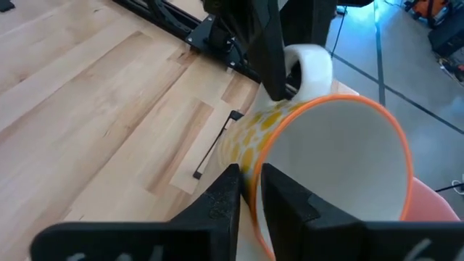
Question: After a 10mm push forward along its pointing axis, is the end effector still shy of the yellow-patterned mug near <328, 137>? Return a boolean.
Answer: True

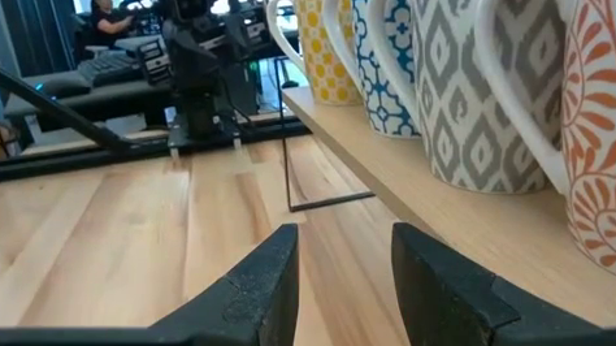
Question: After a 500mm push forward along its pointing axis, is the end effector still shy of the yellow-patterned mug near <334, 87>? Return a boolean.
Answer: False

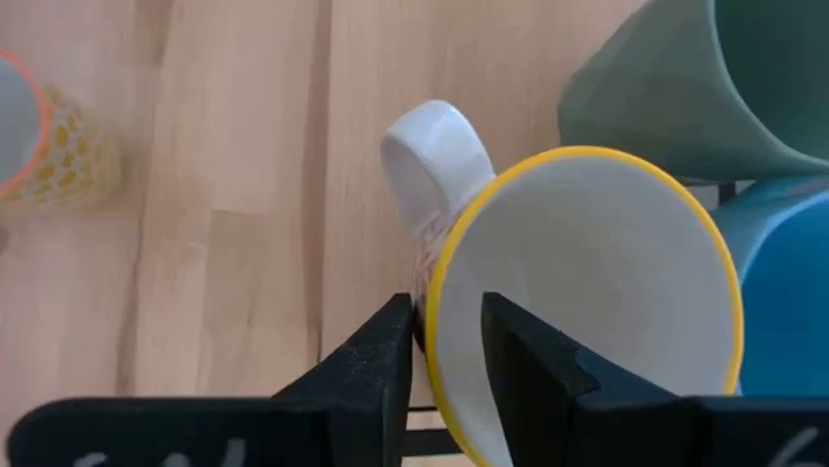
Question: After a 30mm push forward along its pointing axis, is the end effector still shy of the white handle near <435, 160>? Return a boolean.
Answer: False

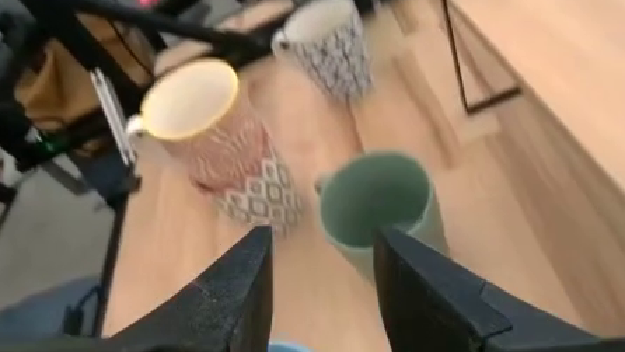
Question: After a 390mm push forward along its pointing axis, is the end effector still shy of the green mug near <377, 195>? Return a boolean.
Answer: False

